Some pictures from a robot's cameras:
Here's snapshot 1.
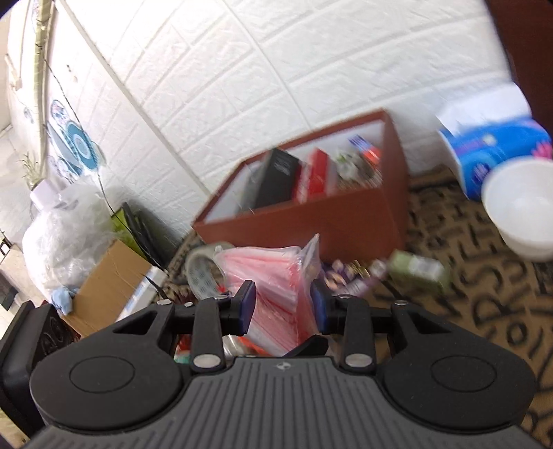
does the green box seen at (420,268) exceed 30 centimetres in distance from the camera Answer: no
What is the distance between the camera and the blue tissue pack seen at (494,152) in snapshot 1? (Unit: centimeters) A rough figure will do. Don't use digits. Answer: twenty centimetres
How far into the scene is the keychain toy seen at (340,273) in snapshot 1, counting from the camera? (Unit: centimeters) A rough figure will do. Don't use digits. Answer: twenty-seven centimetres
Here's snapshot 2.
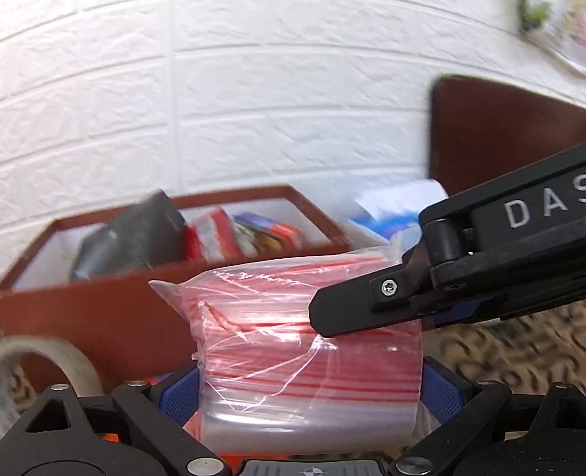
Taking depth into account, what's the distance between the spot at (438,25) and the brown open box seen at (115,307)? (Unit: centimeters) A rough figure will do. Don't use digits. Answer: forty-nine centimetres
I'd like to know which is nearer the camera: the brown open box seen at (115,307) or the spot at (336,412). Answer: the spot at (336,412)
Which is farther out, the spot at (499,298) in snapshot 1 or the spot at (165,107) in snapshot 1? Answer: the spot at (165,107) in snapshot 1
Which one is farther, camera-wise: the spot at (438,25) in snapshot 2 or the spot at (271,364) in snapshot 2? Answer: the spot at (438,25) in snapshot 2
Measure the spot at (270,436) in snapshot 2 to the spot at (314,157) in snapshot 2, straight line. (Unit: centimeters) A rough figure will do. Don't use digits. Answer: thirty-five centimetres
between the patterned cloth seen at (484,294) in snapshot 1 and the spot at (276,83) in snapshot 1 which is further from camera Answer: the spot at (276,83) in snapshot 1
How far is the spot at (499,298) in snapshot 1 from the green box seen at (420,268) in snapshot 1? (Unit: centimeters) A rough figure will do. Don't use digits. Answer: eight centimetres
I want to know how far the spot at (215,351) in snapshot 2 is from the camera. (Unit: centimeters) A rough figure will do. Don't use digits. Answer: thirteen centimetres
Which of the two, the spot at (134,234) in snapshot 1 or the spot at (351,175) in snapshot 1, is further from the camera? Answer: the spot at (134,234) in snapshot 1
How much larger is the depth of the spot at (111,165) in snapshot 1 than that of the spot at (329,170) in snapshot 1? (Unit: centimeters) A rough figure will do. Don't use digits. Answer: forty centimetres
